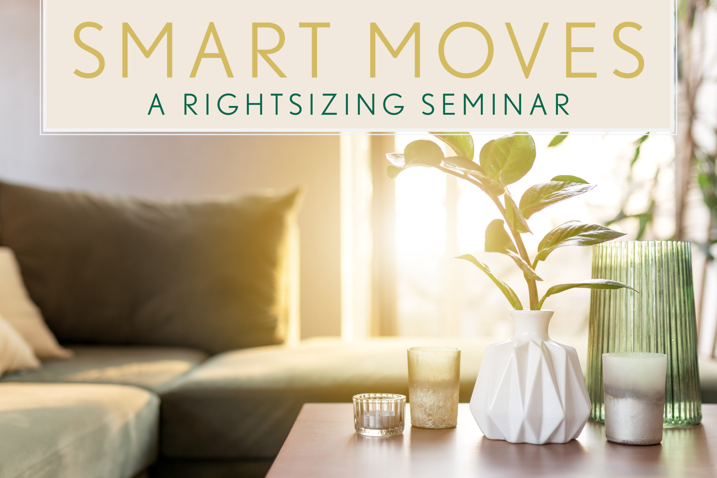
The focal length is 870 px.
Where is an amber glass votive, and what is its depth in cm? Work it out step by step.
Position in the image: (434, 386)
Edge pixels: (434, 347), (434, 428)
Span in the image = 428 − 347 = 81 px
Actual span ≈ 9.4 cm
Depth = focal length × actual span ÷ span in the image = 870 × 9.4 ÷ 81 = 101.0 cm
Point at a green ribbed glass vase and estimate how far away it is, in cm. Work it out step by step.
Position in the image: (647, 319)
Edge pixels: (631, 241), (667, 427)
Span in the image = √((667 − 631)² + (427 − 241)²) = 189 px
Actual span ≈ 22.2 cm
Depth = focal length × actual span ÷ span in the image = 870 × 22.2 ÷ 189 = 102.2 cm
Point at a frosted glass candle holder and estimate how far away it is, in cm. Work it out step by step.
Position in the image: (634, 397)
Edge pixels: (634, 352), (634, 444)
Span in the image = 444 − 352 = 92 px
Actual span ≈ 9.9 cm
Depth = focal length × actual span ÷ span in the image = 870 × 9.9 ÷ 92 = 93.6 cm
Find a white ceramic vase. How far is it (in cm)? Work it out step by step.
Position in the image: (530, 386)
Edge pixels: (526, 310), (535, 443)
Span in the image = √((535 − 526)² + (443 − 310)²) = 133 px
Actual span ≈ 14.6 cm
Depth = focal length × actual span ÷ span in the image = 870 × 14.6 ÷ 133 = 95.5 cm
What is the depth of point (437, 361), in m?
1.004
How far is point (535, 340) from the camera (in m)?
0.968
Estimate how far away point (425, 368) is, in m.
1.005
